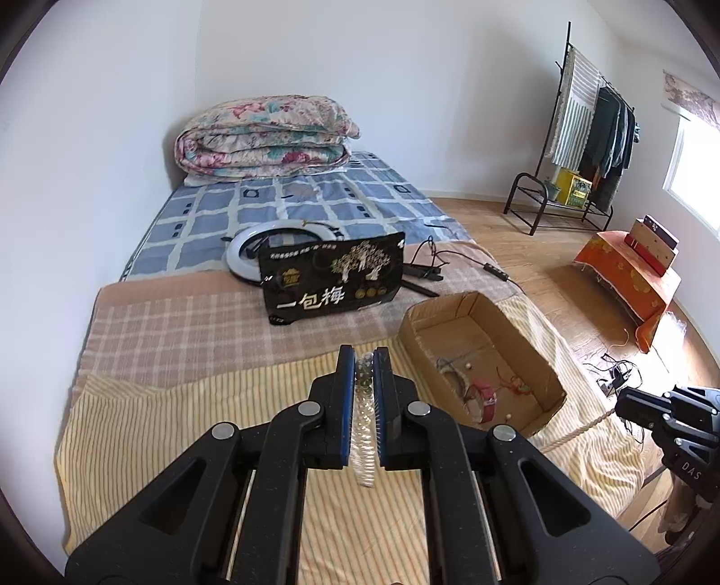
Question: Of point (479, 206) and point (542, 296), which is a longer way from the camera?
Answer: point (479, 206)

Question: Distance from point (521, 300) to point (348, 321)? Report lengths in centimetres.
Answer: 39.7 centimeters

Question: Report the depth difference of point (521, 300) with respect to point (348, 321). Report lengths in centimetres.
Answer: 8.5 centimeters

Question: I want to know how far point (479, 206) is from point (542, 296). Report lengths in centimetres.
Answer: 102.2 centimeters

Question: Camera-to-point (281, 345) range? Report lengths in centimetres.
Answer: 41.8 centimeters

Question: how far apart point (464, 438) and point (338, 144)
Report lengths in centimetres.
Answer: 114.9 centimeters

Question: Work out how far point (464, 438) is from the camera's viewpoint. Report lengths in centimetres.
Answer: 6.9 centimeters

